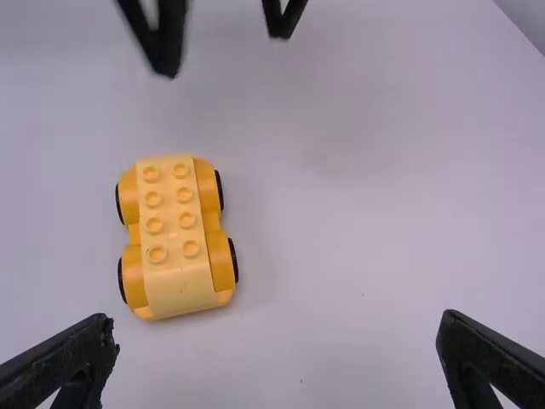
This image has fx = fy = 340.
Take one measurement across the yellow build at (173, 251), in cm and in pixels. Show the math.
Real size: about 8.6 cm
Edges: (156, 157), (185, 313)
Size in pixels = sqrt((185 - 156)^2 + (313 - 157)^2) = 159 px
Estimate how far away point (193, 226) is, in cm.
17.0
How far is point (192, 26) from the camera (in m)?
0.309
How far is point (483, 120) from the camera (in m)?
0.300
